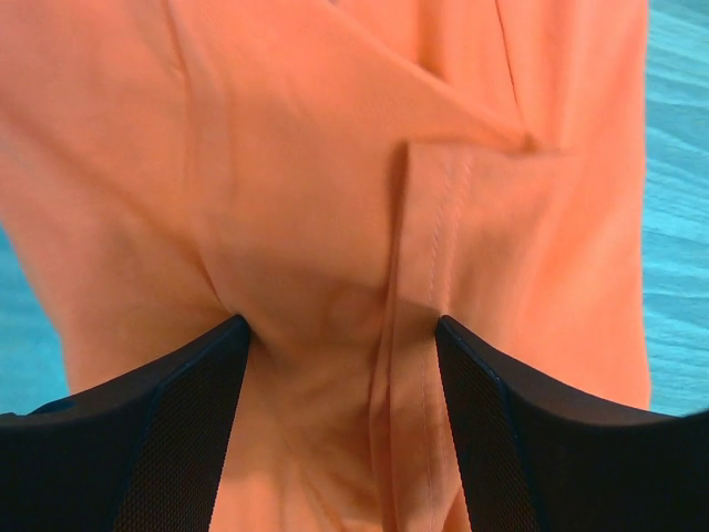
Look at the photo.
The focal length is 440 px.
Moving straight along its axis, the tool tip reaches the level of the orange cloth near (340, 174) after 0.033 m.
